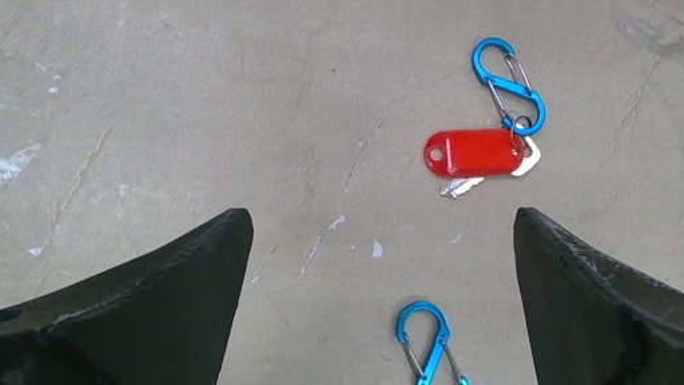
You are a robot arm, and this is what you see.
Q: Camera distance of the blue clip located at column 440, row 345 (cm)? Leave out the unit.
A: 22.8
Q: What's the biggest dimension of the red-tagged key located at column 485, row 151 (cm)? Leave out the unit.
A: 4.8
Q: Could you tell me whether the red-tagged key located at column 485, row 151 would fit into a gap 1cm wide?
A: No.
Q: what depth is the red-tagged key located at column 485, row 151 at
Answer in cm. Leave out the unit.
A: 24.7
